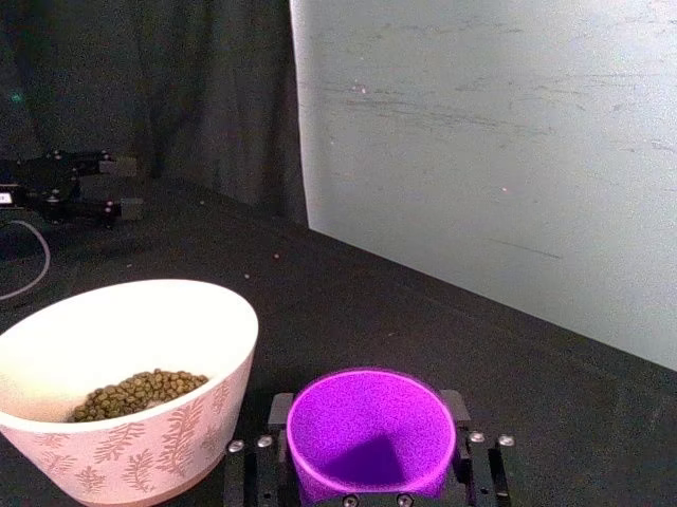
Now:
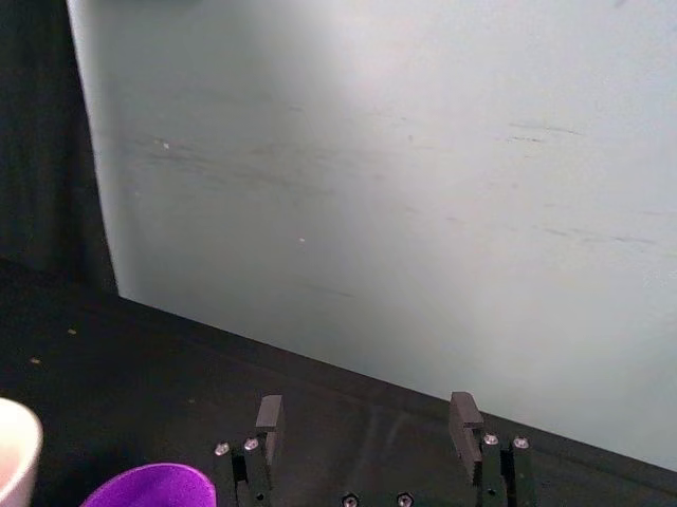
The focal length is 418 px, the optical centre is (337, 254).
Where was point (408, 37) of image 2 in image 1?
out of view
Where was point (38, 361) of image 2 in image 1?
[249, 277]
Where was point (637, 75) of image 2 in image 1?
out of view
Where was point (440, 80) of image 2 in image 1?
out of view
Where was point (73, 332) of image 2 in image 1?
[277, 256]
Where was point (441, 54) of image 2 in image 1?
out of view
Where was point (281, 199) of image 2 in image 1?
[485, 141]
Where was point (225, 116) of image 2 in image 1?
[428, 51]
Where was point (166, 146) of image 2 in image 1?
[363, 91]
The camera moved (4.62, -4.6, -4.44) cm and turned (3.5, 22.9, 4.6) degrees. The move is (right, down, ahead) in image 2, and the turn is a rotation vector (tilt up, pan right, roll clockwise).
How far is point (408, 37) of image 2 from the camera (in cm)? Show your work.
In image 1: out of view, so can't triangulate
Depth ≈ 62.4 cm
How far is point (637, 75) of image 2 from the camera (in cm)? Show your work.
In image 1: out of view, so can't triangulate
Depth ≈ 53.1 cm
